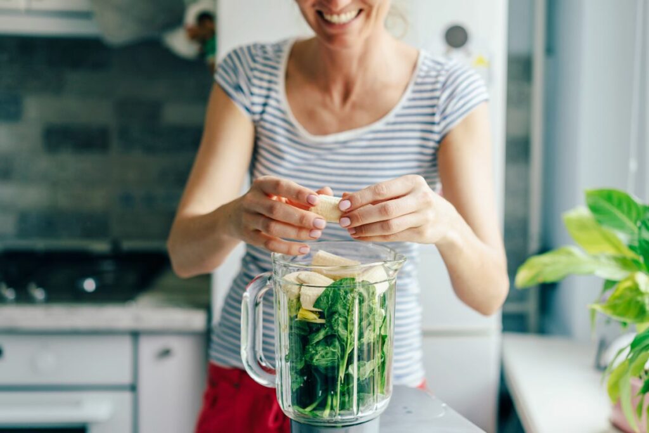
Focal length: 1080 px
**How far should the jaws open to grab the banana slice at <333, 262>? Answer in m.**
0.03

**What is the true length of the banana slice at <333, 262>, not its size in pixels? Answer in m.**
0.05

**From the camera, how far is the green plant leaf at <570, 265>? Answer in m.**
1.58

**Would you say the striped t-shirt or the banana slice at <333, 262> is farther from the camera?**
striped t-shirt

